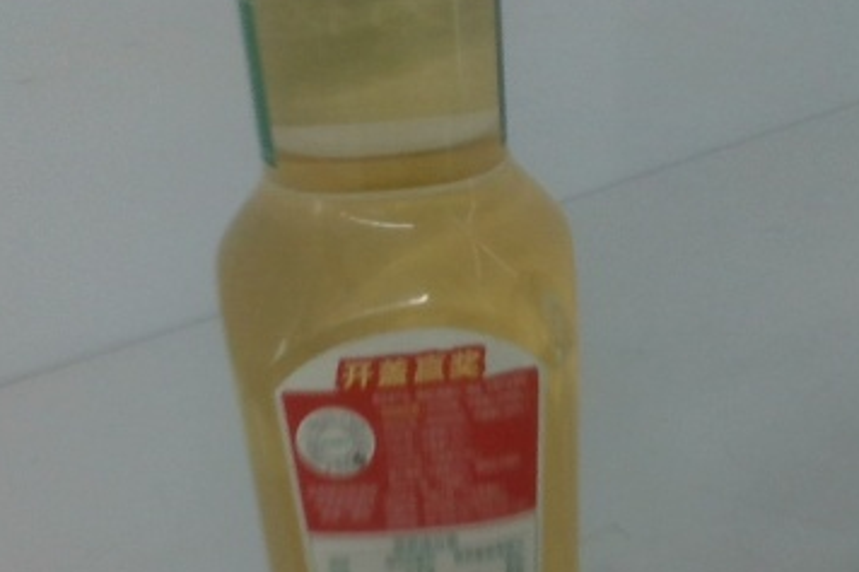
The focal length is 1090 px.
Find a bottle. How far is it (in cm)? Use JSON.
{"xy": [394, 261], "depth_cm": 17.0}
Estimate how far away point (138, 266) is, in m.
0.449
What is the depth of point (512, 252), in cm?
18.8
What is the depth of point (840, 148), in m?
0.609
